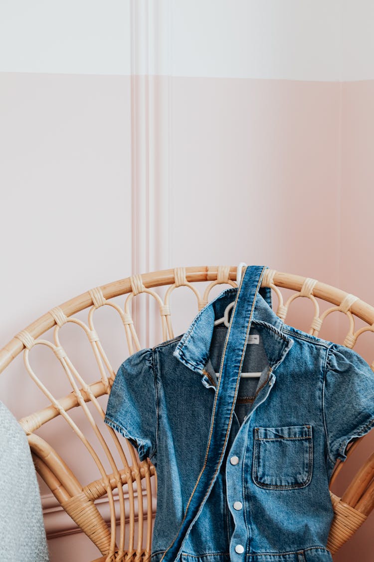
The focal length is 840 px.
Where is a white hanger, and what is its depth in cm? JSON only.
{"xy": [226, 319], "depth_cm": 124.3}
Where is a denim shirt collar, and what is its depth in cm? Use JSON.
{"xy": [205, 327], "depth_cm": 123.0}
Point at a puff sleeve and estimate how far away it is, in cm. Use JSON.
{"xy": [135, 403], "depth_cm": 123.8}
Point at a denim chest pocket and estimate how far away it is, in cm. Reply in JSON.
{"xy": [282, 457], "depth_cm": 117.3}
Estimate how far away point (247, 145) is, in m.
1.455
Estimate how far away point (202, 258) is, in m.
1.443
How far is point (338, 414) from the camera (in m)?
1.145
